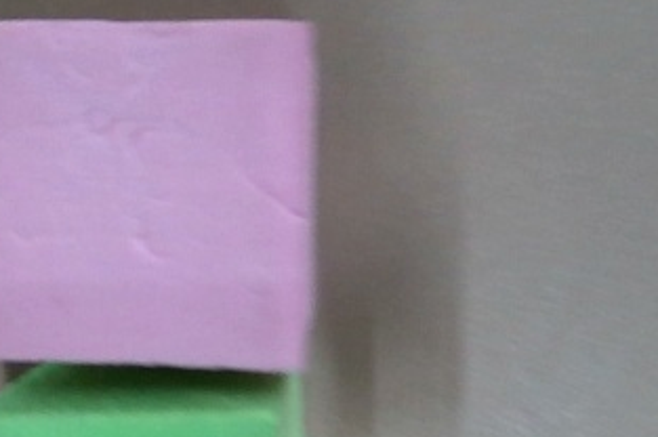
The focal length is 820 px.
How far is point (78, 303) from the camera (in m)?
0.141
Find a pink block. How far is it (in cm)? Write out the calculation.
Location: (133, 158)
Edges: (130, 24), (130, 362)
Apparent size = 362 - 24 = 338 px
Physical size ≈ 5.7 cm
Depth = focal length × physical size / apparent size = 820 × 5.7 / 338 = 13.8 cm
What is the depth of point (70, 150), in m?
0.138
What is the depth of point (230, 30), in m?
0.131
